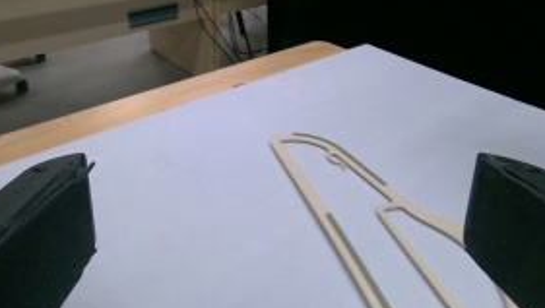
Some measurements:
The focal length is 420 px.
Depth to point (167, 148), please. I need it in inches. Tell me briefly. Estimated at 18 inches.
Range to point (171, 49)? I need it in inches. Tell me briefly. Looks like 79 inches.
What's the distance from my viewpoint to point (256, 66)? I need it in inches. Tell me briefly. Roughly 26 inches from the viewpoint.
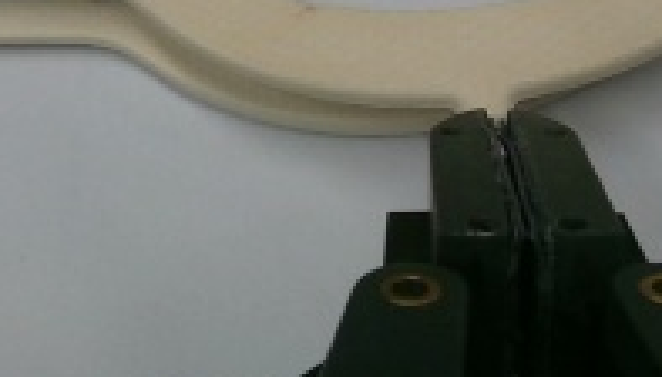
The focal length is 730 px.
Depth to point (11, 21), please. I need it in inches. Tell me briefly. Estimated at 6 inches.
Range to point (441, 270)? I need it in inches. Tell me briefly. Looks like 3 inches.
What's the distance from my viewpoint to point (525, 176)? I need it in inches. Tell me briefly. Roughly 3 inches from the viewpoint.
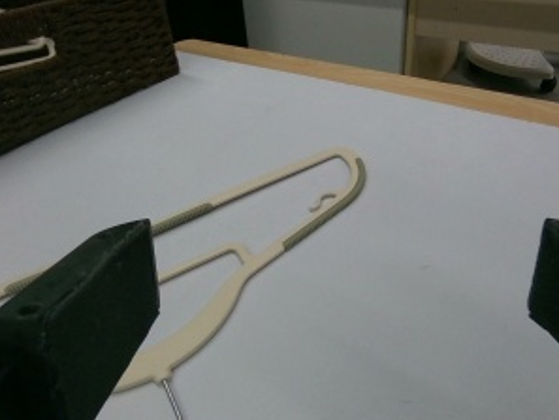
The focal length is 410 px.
Depth to point (234, 330), please. I need it in inches. Tell me briefly. Estimated at 9 inches.
Range to point (317, 16)? I need it in inches. Tell me briefly. Looks like 61 inches.
What's the distance from my viewpoint to point (19, 162)? I need it in inches. Tell me briefly. Roughly 17 inches from the viewpoint.
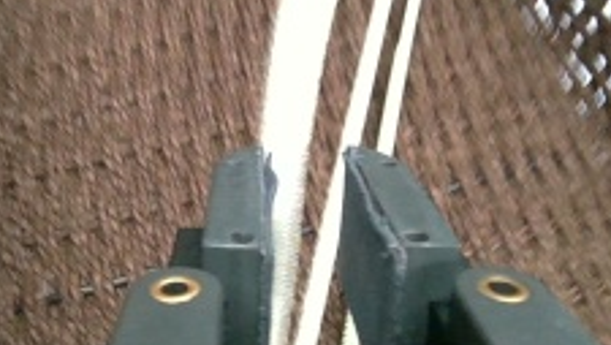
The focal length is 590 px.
Depth to point (90, 234), please. I need it in inches. Tell me briefly. Estimated at 8 inches.
Range to point (514, 183)? I need it in inches. Tell me briefly. Looks like 10 inches.
What's the distance from my viewpoint to point (183, 183)? I need it in inches. Tell me briefly. Roughly 9 inches from the viewpoint.
